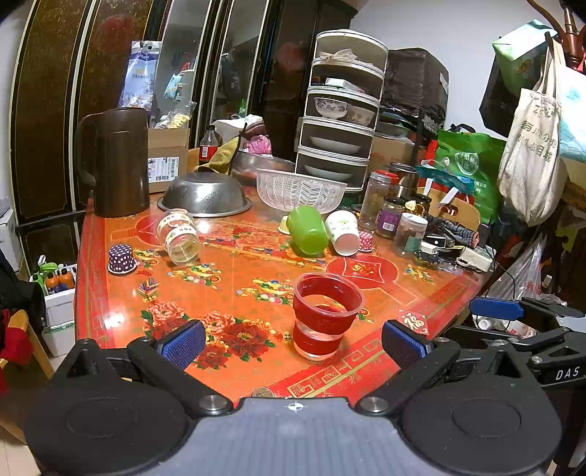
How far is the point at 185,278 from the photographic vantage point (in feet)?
1.282

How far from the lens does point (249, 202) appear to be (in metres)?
0.748

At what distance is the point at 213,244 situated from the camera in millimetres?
500

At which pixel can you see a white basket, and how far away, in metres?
(298, 190), 0.620 metres

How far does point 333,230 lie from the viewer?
0.534 metres

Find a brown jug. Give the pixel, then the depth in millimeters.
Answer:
[117,160], 505 millimeters

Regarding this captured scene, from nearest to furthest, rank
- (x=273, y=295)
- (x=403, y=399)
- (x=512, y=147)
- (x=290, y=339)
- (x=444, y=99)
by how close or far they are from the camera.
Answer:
1. (x=403, y=399)
2. (x=290, y=339)
3. (x=273, y=295)
4. (x=512, y=147)
5. (x=444, y=99)

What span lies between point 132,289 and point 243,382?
0.709 feet

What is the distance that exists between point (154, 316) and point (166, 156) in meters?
0.586

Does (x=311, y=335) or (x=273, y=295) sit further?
(x=273, y=295)

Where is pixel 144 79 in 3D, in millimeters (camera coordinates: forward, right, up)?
(847, -632, 764)

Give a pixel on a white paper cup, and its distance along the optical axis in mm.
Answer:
(343, 232), 512 mm

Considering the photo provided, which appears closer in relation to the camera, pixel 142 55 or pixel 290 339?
pixel 290 339

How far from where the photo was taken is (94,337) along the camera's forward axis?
0.815ft

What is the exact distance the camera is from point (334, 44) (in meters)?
0.615

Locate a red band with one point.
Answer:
(323, 315)

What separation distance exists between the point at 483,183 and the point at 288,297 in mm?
1006

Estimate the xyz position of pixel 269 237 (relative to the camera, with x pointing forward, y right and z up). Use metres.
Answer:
(0.567, -0.048, 0.044)

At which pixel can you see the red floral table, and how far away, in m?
[227, 293], 0.374 m

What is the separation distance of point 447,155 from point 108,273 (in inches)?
50.94

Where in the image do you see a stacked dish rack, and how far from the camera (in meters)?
(342, 105), 0.694 meters

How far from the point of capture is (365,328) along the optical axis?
0.353 meters

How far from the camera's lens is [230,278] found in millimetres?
410
